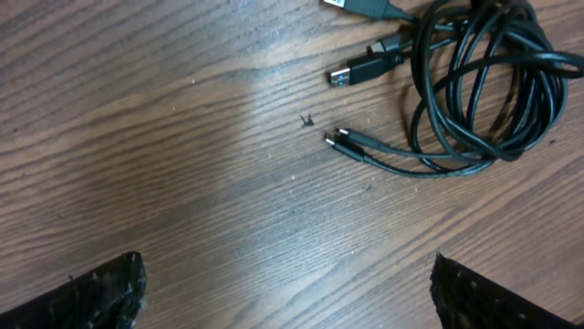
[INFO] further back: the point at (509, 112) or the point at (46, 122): the point at (509, 112)
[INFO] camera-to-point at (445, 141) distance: 17cm
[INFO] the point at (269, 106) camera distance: 19cm
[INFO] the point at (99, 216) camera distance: 18cm
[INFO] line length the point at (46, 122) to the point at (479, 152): 26cm
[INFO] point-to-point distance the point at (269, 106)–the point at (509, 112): 19cm
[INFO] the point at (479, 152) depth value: 20cm
